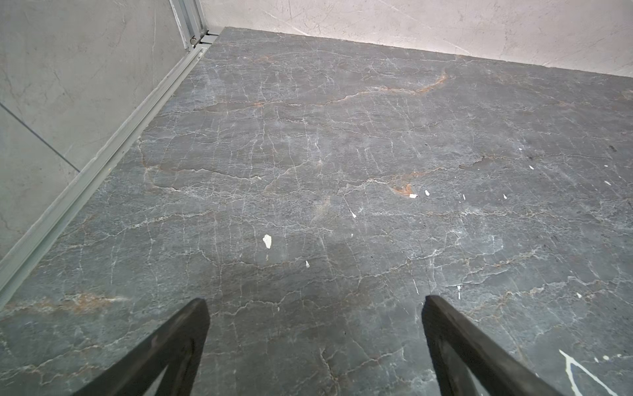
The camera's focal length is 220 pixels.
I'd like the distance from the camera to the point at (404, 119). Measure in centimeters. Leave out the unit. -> 25.1
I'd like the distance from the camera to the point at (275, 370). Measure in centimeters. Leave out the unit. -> 12.4
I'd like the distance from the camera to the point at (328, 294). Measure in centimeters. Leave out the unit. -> 14.7
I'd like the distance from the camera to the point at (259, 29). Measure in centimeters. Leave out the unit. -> 38.3
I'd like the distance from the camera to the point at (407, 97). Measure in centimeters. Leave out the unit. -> 27.5
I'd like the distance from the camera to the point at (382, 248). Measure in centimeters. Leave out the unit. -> 16.6
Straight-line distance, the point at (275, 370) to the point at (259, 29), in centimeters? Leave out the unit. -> 44.3
